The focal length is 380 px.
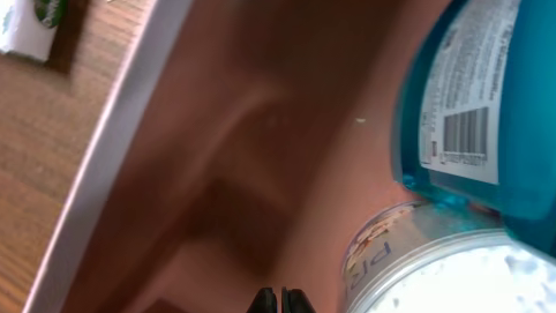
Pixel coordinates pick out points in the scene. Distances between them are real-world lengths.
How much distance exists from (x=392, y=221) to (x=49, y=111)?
0.169 metres

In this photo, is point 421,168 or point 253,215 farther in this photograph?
point 253,215

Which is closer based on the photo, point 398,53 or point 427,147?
point 427,147

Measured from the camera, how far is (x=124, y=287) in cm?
18.1

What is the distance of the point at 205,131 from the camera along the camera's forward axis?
0.565 feet

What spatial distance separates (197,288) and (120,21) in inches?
5.12

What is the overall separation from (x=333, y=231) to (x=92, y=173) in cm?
10.6

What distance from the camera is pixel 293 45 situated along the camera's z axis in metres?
0.163

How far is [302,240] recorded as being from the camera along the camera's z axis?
16.5 cm

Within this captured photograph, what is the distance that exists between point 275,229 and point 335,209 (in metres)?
0.028

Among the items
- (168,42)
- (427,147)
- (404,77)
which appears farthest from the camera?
(404,77)

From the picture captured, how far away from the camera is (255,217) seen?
0.552ft

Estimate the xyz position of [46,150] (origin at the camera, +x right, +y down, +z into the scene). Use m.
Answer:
(-0.114, -0.003, 0.187)

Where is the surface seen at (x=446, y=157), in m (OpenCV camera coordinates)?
(0.043, 0.000, 0.094)

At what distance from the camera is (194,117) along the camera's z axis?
0.173 m

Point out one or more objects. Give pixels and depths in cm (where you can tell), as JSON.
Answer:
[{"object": "teal bottle", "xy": [547, 88]}, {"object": "round white-lidded jar", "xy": [465, 306], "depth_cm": 8.9}]

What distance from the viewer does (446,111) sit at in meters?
0.094

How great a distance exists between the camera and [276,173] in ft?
0.545
